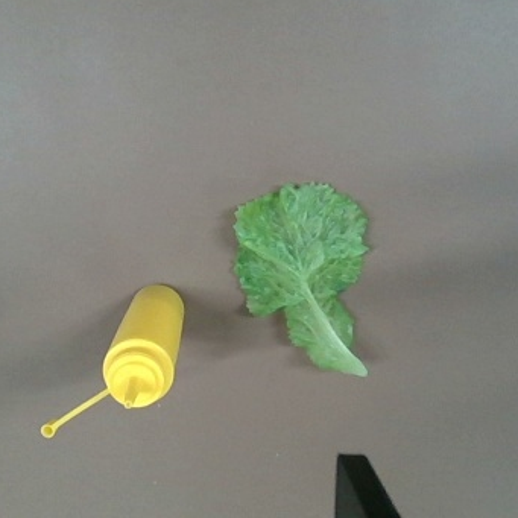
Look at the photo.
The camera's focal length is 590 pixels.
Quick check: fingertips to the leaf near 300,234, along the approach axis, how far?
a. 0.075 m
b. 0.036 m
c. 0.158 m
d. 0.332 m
d
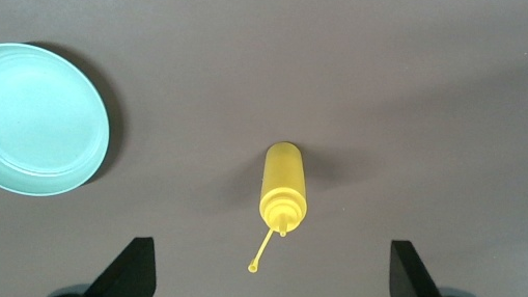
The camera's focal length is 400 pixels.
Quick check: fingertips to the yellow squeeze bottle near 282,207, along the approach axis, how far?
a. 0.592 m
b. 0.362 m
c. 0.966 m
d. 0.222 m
d
